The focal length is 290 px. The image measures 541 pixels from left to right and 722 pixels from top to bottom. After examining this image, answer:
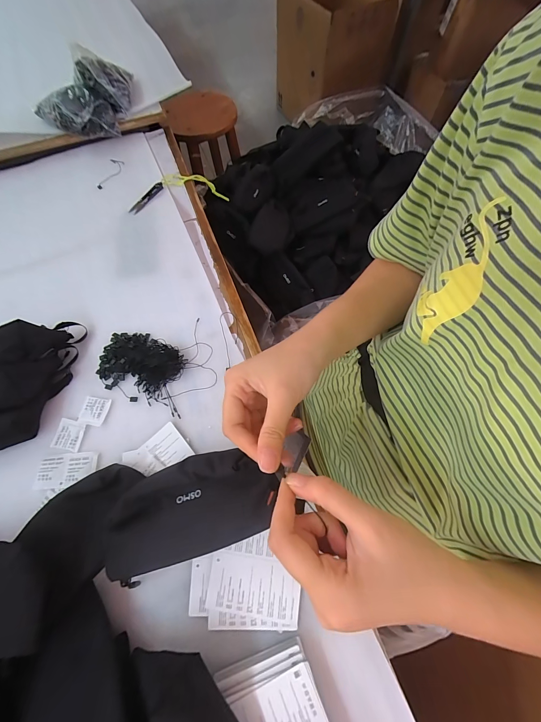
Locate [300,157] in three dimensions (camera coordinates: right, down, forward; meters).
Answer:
(0.076, -0.545, 0.764)

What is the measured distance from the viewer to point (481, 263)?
0.639 ft

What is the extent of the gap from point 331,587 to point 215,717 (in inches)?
7.88

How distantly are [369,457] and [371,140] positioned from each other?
95.5cm

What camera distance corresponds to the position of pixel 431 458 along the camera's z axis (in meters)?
0.283

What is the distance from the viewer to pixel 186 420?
1.297ft

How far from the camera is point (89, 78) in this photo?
0.558 meters

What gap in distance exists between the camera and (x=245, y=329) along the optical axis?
18.10 inches

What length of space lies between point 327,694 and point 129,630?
0.667 ft

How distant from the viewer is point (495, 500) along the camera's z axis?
229 millimetres

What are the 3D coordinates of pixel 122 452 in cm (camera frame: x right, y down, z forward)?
(-19.8, 11.9, 38.0)

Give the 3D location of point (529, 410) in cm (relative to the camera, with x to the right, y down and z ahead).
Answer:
(16.0, 3.0, 19.2)

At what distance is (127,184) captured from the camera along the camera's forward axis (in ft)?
1.962

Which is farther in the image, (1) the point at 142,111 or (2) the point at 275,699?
(1) the point at 142,111

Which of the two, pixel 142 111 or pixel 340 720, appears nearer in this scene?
pixel 340 720

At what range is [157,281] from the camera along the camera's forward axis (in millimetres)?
479

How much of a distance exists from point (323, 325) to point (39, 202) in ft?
2.123

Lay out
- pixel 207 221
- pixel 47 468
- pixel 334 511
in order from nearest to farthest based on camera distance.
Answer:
1. pixel 334 511
2. pixel 47 468
3. pixel 207 221

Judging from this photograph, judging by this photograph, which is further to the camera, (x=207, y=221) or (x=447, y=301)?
(x=207, y=221)

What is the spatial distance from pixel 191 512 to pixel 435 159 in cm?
38.0

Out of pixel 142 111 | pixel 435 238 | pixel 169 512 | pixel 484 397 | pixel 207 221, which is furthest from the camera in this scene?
pixel 142 111

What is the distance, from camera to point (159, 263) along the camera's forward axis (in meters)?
0.495

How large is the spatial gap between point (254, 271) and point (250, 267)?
0.051 ft
